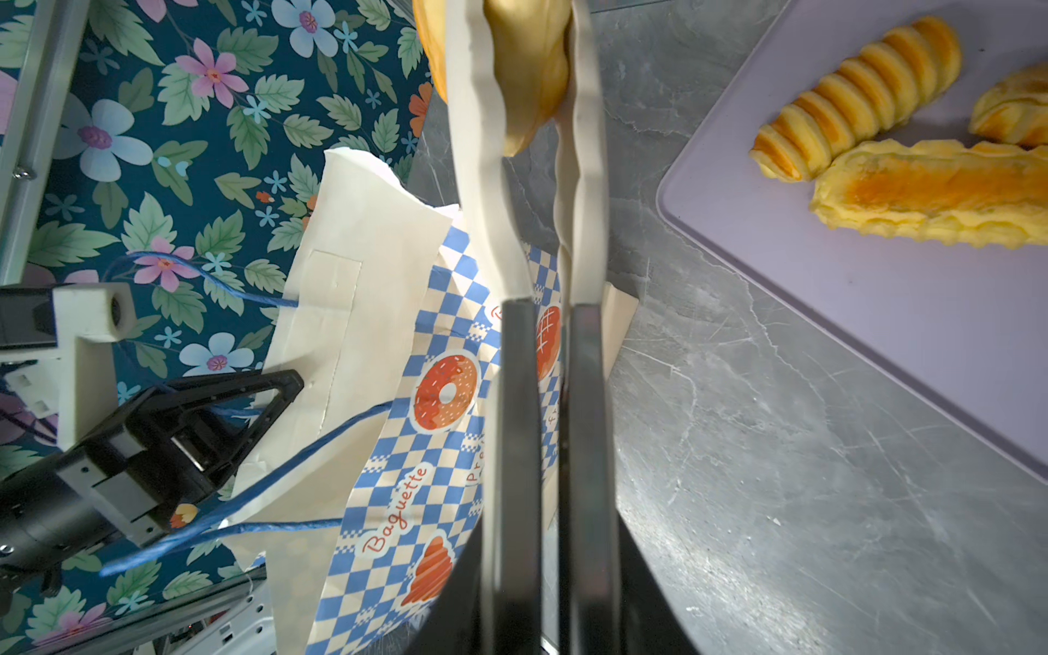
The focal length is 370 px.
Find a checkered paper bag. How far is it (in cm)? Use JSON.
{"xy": [412, 508], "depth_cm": 23.4}
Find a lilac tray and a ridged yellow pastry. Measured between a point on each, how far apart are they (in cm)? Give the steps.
Lilac tray: at (940, 312), depth ~ 28.2 cm
Ridged yellow pastry: at (944, 192), depth ~ 25.9 cm
Gap across the image ~ 8.3 cm
Depth gap = 28.2 - 25.9 = 2.3 cm
Straight-line distance = sqrt(gap across the image**2 + depth gap**2) = sqrt(8.3**2 + 2.3**2) = 8.6 cm
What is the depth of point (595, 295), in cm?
7.9
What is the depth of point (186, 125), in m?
0.483
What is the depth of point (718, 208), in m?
0.377
